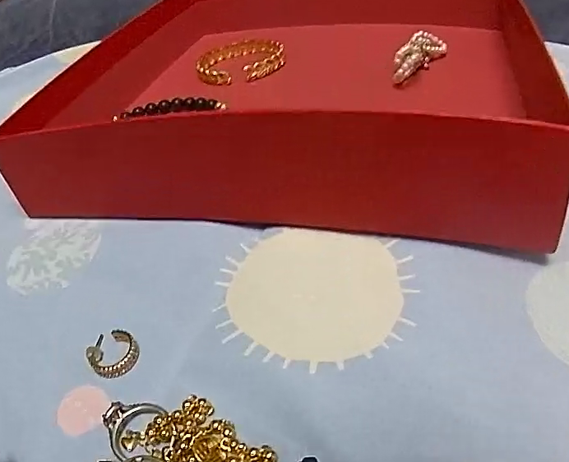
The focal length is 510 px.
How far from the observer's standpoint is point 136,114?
0.291 m

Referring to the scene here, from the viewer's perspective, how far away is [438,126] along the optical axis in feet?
0.482

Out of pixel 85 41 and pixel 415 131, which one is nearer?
pixel 415 131

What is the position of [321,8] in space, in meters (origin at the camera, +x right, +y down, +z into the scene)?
(0.033, -0.171, 0.361)

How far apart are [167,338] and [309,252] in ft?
0.196

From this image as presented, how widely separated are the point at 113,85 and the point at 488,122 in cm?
23.5

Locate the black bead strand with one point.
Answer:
(172, 107)

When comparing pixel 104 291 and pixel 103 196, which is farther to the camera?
pixel 103 196

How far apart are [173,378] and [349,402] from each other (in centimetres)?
5.5

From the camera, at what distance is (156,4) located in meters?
0.338

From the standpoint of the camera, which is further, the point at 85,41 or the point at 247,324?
the point at 85,41

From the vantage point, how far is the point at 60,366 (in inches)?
6.33

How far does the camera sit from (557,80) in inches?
6.28

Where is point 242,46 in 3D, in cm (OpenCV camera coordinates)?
(-2.6, -13.4, 34.7)

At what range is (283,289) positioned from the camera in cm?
17.3

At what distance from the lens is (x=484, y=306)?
157 millimetres

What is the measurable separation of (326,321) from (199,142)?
0.076 m

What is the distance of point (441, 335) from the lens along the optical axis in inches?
5.93
